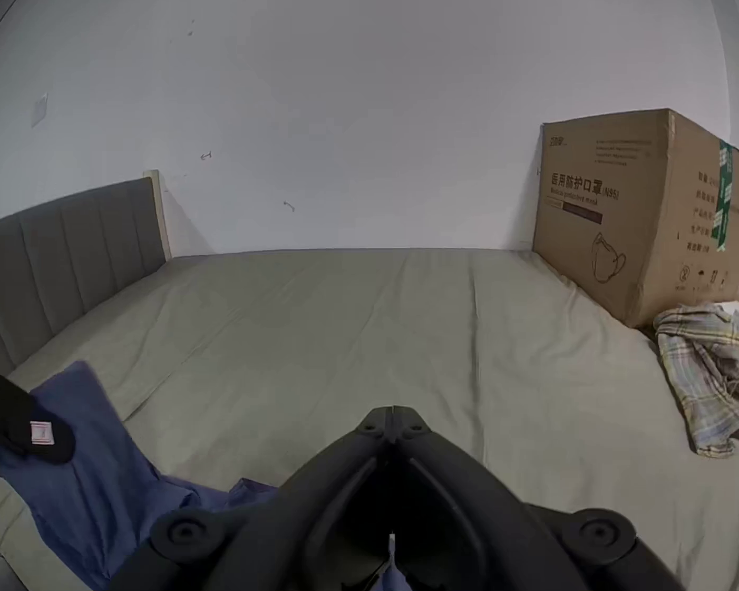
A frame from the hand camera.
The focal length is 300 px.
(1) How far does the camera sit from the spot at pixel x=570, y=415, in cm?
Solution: 32.8cm
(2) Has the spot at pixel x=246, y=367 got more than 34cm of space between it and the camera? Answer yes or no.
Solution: yes
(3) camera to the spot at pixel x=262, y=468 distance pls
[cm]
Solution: 29.3cm
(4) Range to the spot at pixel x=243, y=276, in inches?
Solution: 33.3in
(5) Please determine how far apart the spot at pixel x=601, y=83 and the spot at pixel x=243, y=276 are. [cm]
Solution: 146.8cm
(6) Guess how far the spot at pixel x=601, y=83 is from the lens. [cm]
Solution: 71.1cm
